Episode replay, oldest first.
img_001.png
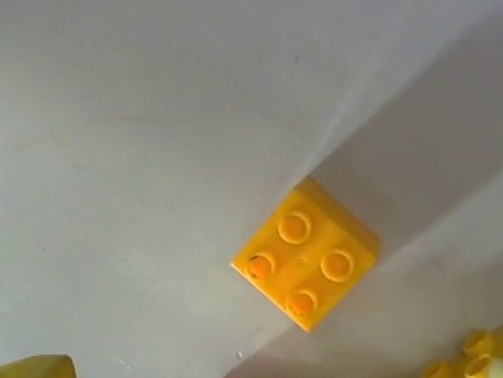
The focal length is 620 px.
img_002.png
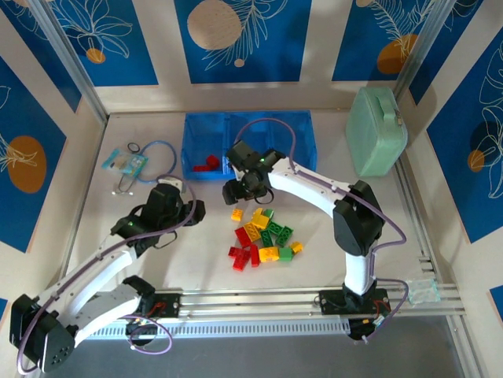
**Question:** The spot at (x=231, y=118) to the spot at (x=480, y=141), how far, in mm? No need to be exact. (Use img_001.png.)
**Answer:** ~76 mm

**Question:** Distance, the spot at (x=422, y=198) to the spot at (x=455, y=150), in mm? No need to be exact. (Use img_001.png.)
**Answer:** ~18 mm

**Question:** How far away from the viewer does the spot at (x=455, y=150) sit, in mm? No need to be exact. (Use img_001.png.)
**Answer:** ~180 mm

